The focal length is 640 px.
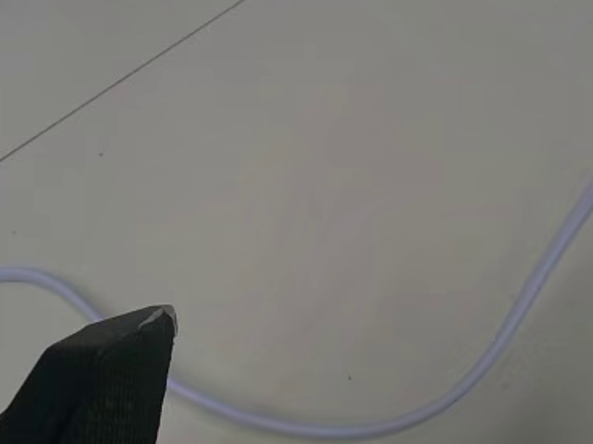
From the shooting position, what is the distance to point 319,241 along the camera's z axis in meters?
0.220

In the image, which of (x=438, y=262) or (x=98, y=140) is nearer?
(x=438, y=262)

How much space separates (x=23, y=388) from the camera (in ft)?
0.234

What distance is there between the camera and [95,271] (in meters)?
0.236

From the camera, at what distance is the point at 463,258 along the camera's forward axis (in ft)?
0.658

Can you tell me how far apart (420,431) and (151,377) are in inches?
3.72

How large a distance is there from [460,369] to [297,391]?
4.8 cm

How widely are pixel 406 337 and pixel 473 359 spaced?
22mm

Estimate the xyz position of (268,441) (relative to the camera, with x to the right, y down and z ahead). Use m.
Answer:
(-0.008, 0.061, 0.171)

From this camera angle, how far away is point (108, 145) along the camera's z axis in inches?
11.22

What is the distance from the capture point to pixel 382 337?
0.619 ft

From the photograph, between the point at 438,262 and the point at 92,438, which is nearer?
the point at 92,438

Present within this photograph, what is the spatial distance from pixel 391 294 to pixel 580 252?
60mm

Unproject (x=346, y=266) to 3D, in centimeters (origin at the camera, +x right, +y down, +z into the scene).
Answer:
(1.7, 1.5, 21.0)

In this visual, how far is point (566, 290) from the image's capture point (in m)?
0.183

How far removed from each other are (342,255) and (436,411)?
0.067 meters

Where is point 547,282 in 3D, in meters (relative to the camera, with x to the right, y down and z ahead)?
(0.076, 0.018, 0.187)

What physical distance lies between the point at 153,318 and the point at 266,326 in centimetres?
10.8

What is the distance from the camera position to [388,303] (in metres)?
0.196

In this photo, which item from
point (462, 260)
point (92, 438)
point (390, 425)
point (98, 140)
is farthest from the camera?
point (98, 140)

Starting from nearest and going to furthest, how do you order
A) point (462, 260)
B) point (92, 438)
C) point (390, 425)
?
point (92, 438), point (390, 425), point (462, 260)

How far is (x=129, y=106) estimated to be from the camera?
299mm
